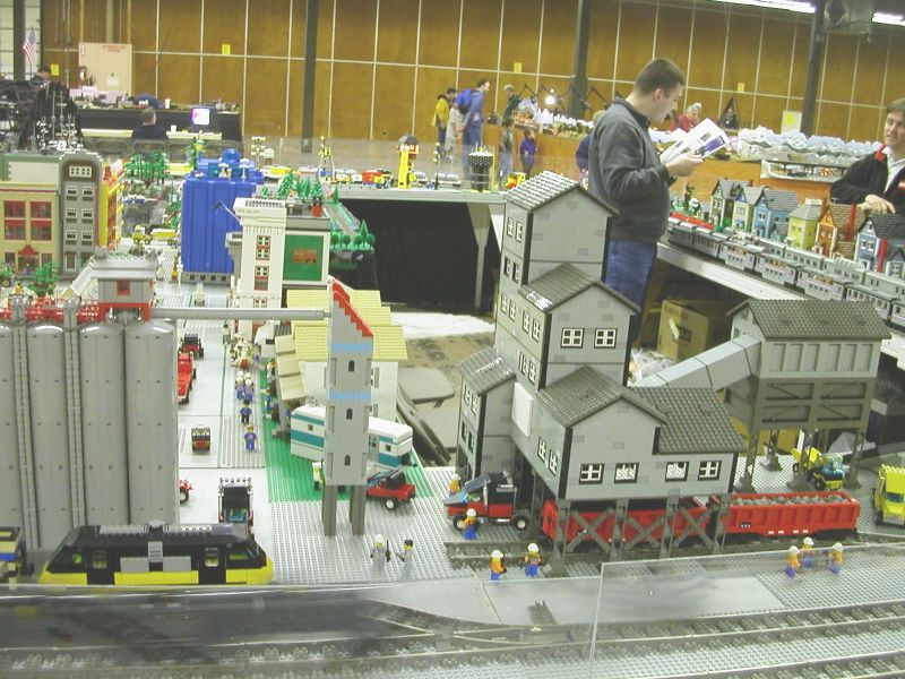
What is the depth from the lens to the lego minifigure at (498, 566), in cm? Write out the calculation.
Edge pixels: (496, 549), (498, 580)
True span parallel to the image plane ≈ 3.9 cm
Span in the image = sqrt((498 - 496)^2 + (580 - 549)^2) = 31 px
Focal length ≈ 970 px
Distance from the camera = focal length * true span / span in the image = 970 * 3.9 / 31 = 122.0 cm
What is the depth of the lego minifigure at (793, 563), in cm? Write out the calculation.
Edge pixels: (795, 545), (791, 577)
True span parallel to the image plane ≈ 4.3 cm
Span in the image = sqrt((795 - 791)^2 + (577 - 545)^2) = 32 px
Distance from the camera = focal length * true span / span in the image = 970 * 4.3 / 32 = 130.3 cm
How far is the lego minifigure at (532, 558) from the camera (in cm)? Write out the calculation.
Edge pixels: (532, 542), (532, 577)
True span parallel to the image plane ≈ 4.5 cm
Span in the image = 577 - 542 = 35 px
Distance from the camera = focal length * true span / span in the image = 970 * 4.5 / 35 = 124.7 cm
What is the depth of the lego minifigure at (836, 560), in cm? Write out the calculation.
Edge pixels: (837, 542), (835, 574)
True span parallel to the image plane ≈ 4.3 cm
Span in the image = sqrt((837 - 835)^2 + (574 - 542)^2) = 32 px
Distance from the camera = focal length * true span / span in the image = 970 * 4.3 / 32 = 130.3 cm
